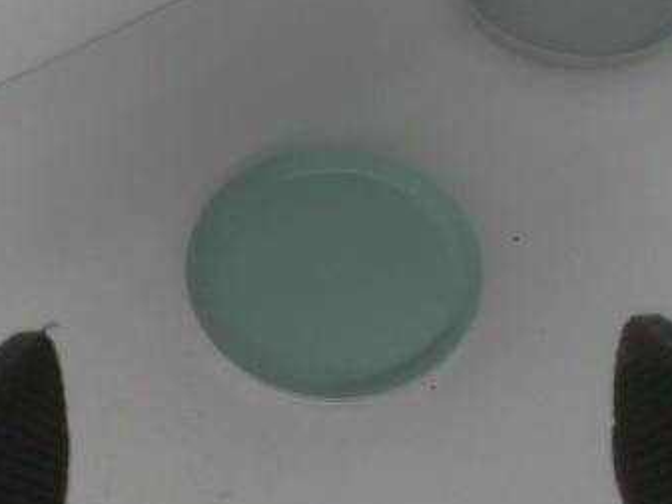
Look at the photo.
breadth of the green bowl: 0.188 meters
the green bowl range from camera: 0.593 meters
